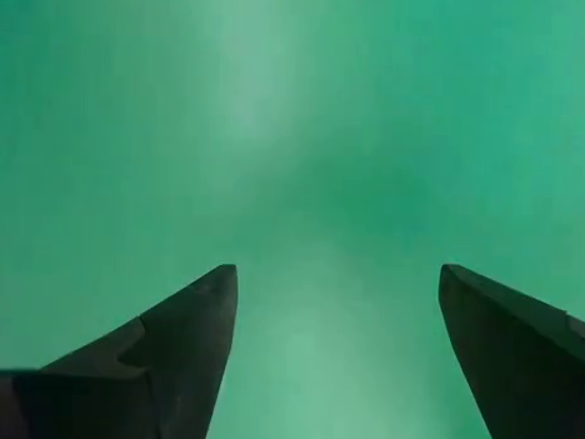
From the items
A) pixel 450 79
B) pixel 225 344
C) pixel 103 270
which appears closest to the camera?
pixel 225 344

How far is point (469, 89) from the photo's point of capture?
199mm

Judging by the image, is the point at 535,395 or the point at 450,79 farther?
the point at 450,79

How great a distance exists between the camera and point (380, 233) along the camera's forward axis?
0.21 m

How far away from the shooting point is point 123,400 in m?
0.05

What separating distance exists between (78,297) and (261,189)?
0.379 feet

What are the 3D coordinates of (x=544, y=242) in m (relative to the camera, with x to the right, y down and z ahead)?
(0.131, 0.012, 0.204)

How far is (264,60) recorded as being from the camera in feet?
0.67

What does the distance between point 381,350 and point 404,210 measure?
7.6cm

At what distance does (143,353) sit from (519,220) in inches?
7.85

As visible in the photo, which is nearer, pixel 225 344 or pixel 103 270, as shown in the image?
pixel 225 344

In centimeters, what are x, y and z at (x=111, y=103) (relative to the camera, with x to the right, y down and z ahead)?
(-9.2, -5.9, 21.1)

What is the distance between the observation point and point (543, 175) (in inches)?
7.90

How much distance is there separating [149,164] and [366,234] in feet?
0.39

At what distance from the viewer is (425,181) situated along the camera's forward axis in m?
0.20

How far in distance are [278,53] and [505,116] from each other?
0.389 ft

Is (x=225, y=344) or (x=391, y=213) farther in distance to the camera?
(x=391, y=213)

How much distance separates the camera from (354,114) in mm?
204

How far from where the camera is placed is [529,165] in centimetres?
20.1

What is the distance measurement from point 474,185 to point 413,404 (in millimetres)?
122

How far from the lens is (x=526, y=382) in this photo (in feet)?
0.23

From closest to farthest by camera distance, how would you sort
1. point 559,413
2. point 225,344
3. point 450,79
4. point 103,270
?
point 559,413
point 225,344
point 450,79
point 103,270

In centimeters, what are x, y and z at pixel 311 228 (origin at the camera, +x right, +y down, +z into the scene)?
(1.0, 0.4, 21.1)
